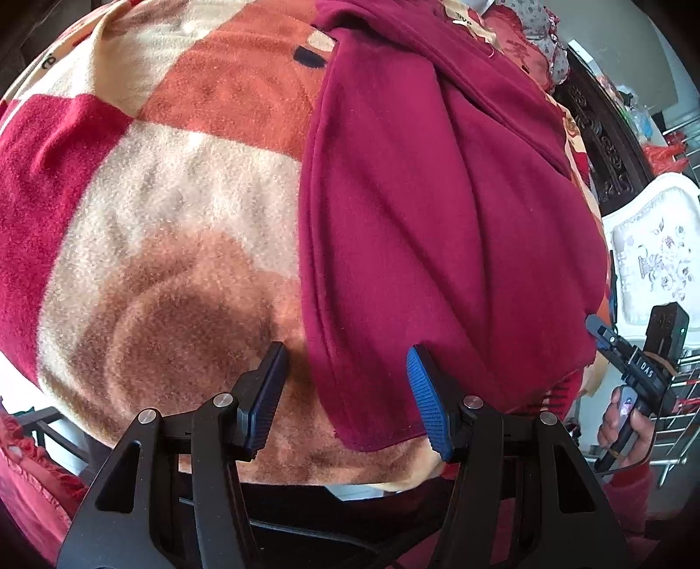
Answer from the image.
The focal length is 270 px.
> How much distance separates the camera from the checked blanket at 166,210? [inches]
4.0 in
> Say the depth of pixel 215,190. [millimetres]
114 mm
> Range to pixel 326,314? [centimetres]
12.0 cm
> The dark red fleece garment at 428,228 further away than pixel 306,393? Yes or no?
yes
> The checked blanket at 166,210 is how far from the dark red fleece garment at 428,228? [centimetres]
13.9 cm
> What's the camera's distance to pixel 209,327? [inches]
4.0 in
